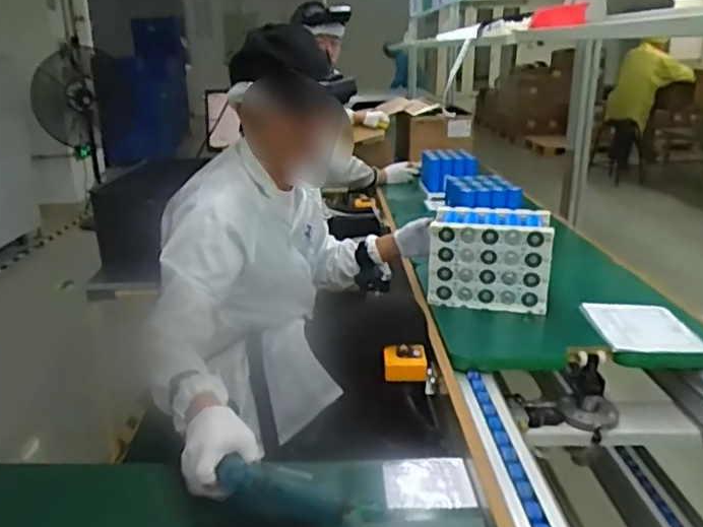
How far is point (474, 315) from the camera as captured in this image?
1.309m

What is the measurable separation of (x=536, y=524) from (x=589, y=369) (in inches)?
16.87

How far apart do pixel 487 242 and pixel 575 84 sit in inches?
33.68

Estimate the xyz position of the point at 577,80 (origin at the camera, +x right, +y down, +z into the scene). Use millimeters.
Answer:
(646, -526, 1844)

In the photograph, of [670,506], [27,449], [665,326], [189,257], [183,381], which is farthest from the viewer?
[27,449]

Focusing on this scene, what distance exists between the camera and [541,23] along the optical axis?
161.7 cm

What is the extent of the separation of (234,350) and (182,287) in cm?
21.2

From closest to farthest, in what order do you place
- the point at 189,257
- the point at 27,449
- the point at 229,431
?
the point at 229,431 < the point at 189,257 < the point at 27,449

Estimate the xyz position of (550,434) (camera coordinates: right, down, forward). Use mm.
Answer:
(340, 294, 1093)

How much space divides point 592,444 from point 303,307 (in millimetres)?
579

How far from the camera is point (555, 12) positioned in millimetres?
1626

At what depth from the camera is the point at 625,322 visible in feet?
3.935

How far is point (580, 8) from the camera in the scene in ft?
5.298

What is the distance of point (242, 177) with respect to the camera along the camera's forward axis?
1.072 metres

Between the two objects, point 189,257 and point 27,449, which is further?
point 27,449

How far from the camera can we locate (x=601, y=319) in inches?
47.73

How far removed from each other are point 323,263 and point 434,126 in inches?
57.70

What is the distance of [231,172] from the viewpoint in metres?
1.076

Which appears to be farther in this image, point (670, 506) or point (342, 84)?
point (670, 506)

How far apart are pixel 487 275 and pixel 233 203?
541 mm

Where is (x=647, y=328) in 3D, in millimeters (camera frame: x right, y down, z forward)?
(539, 119, 1178)

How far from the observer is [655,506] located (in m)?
1.286

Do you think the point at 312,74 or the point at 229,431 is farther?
the point at 312,74
